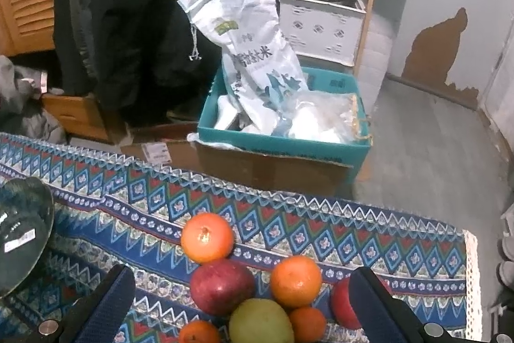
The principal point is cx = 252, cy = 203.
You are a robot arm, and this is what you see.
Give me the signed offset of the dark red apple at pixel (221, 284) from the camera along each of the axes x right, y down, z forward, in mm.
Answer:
-22, 98, 293
